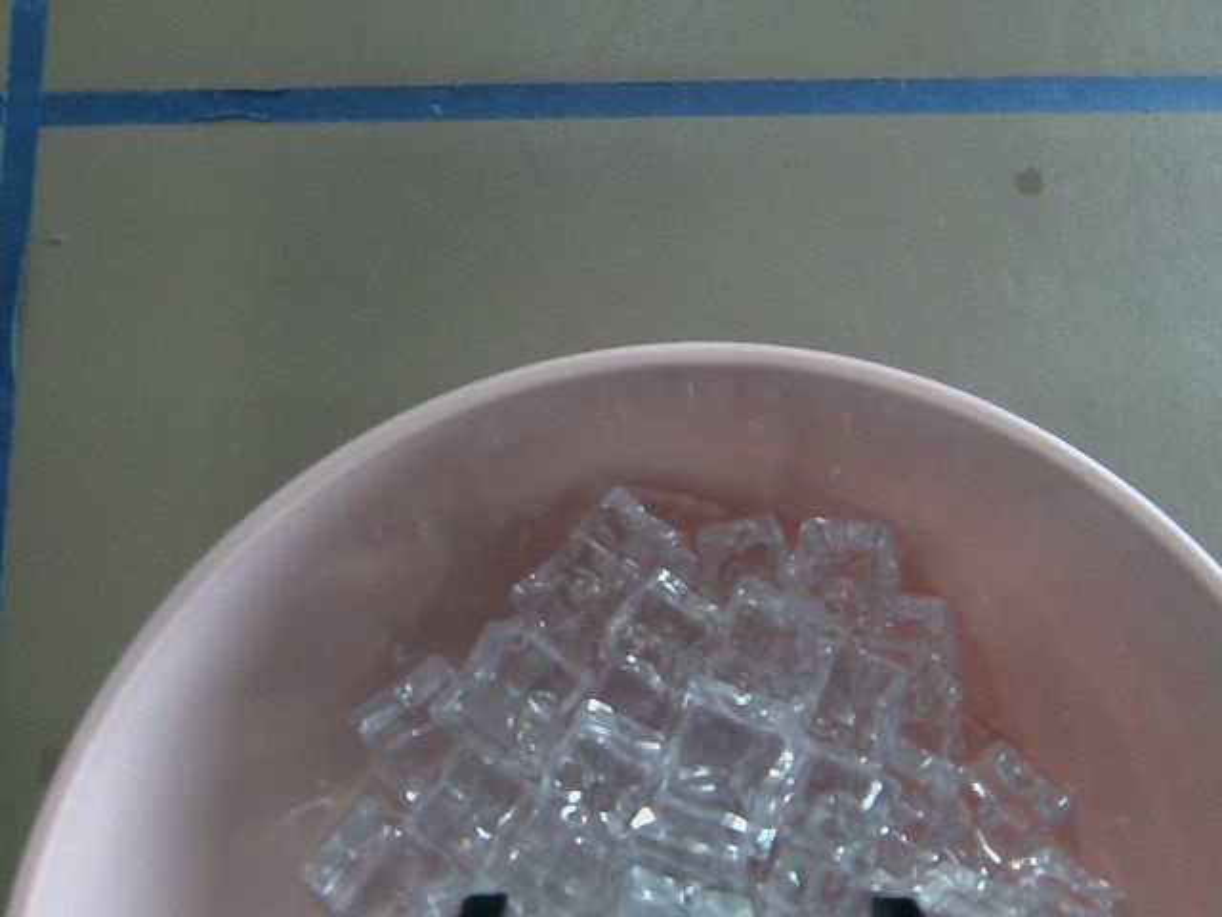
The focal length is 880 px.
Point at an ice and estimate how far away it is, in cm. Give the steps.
Pixel: (736, 549)
Edges: (700, 565), (787, 551)
Size in pixels = sqrt((787 - 700)**2 + (565 - 551)**2) = 88 px
Actual size ~ 1.9 cm
Depth = focal length * actual size / size in pixels = 880 * 1.9 / 88 = 19.0 cm
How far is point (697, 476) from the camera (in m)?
0.174
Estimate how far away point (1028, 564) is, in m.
0.155
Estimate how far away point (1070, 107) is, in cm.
24.6
